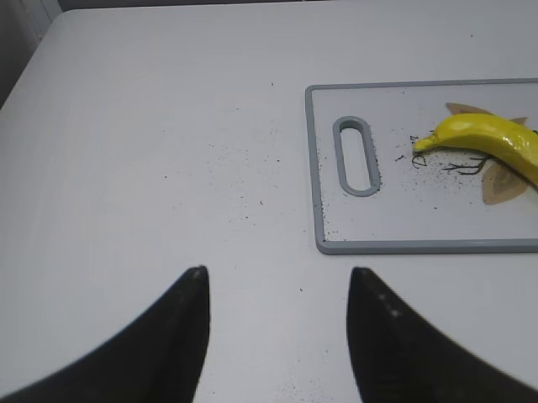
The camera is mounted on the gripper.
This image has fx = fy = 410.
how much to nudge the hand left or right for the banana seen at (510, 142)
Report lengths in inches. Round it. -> right 9
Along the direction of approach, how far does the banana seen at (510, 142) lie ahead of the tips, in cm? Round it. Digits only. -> 29
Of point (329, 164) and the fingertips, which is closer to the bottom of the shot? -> the fingertips
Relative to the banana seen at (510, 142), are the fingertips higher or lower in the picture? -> lower
